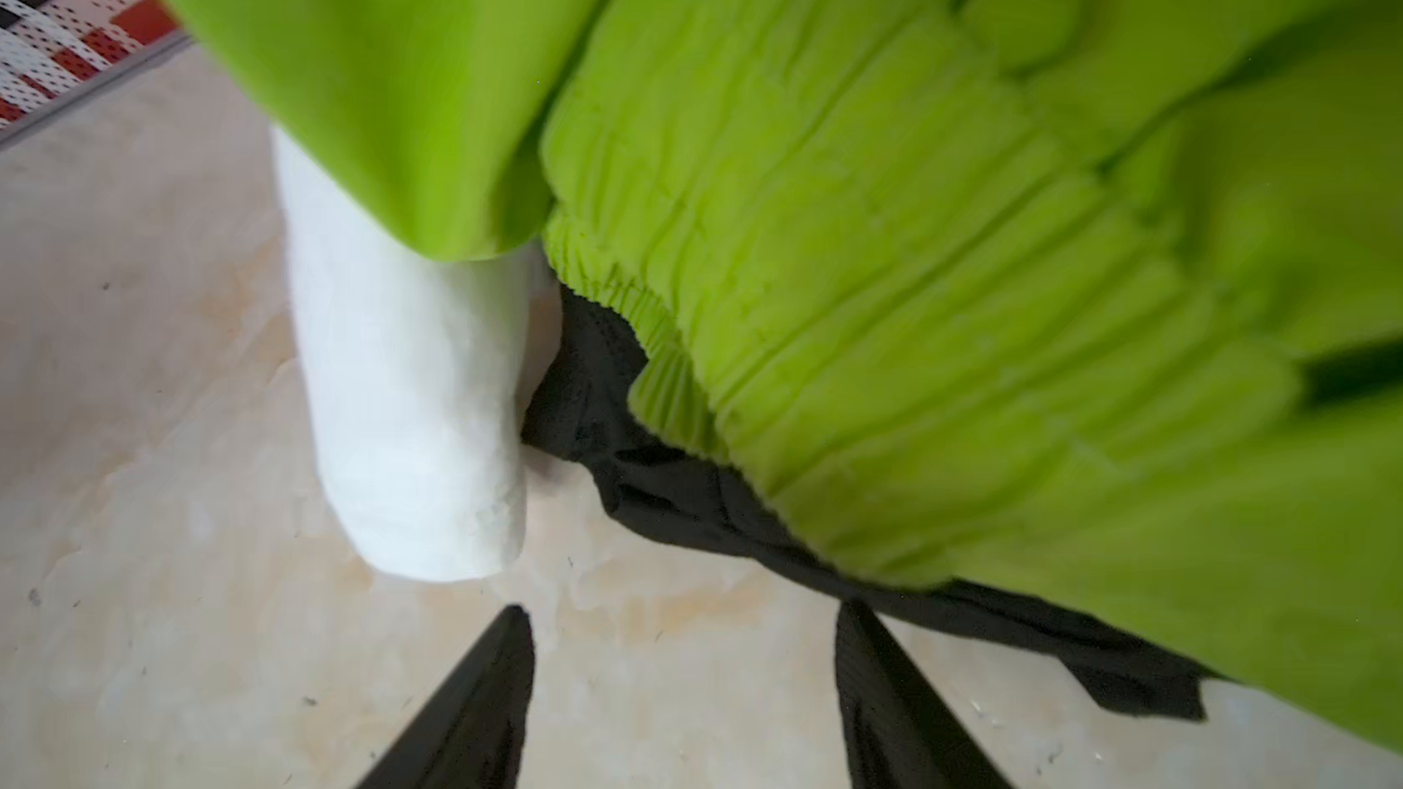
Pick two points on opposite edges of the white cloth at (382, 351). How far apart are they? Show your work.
Real size: about 5.4 cm
Opposite edges: (299, 361), (527, 335)
Size in the image = sqrt((527 - 299)^2 + (361 - 335)^2) = 229 px
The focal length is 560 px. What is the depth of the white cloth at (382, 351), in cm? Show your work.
Depth = focal length * real size / size in the image = 560 * 5.4 / 229 = 13.2 cm
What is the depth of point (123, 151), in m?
0.329
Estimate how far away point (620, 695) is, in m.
0.174
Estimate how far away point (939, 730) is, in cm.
6.7
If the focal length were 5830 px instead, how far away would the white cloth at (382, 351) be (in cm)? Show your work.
Depth = focal length * real size / size in the image = 5830 * 5.4 / 229 = 137.5 cm
